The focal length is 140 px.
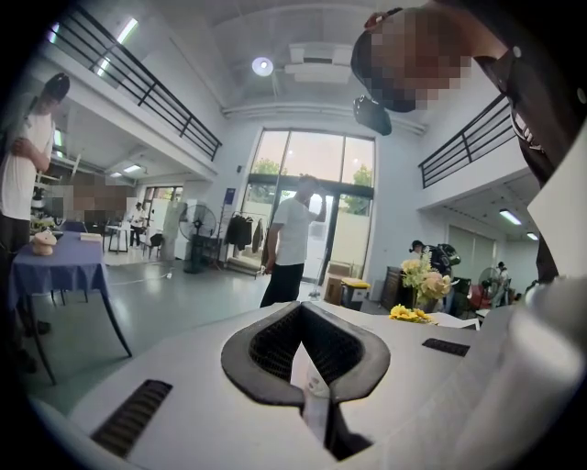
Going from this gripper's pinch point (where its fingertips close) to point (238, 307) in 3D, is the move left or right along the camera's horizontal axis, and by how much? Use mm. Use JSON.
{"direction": "left", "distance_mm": 811}

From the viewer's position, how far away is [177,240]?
3.031 metres

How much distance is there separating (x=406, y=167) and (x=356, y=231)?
2.277 metres

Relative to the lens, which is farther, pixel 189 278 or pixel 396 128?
pixel 396 128

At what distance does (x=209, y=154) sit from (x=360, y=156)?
14.038 ft

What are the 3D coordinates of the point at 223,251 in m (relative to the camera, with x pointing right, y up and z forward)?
(-1.858, -0.473, 3.267)

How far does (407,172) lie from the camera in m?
2.915

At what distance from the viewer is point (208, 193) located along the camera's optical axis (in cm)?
344.8

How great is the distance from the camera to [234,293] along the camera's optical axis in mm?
2080

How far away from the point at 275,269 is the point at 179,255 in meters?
3.408

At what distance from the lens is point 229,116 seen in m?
3.334

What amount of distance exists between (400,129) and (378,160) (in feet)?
4.344

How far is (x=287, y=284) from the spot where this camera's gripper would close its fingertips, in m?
1.158

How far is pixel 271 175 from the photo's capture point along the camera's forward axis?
3.529 metres

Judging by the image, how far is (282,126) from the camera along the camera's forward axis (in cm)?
358.2

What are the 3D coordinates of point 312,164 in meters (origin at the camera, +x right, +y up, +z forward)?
(0.421, 1.853, 3.511)

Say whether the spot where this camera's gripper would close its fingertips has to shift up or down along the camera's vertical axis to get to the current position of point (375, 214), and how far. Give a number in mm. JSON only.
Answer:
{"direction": "up", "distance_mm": 502}

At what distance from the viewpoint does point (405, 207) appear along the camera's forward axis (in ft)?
9.490

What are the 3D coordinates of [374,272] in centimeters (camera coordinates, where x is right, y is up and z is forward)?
(180.4, -90.0, 291.0)

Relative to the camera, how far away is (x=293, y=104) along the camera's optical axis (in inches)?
112.76

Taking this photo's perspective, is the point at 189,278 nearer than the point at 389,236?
Yes

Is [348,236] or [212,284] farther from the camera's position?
[348,236]

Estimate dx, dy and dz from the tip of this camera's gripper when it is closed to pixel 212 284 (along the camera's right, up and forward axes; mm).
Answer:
(-1541, -871, 2109)

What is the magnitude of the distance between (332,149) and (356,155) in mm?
689

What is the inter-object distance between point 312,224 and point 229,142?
3.465 metres
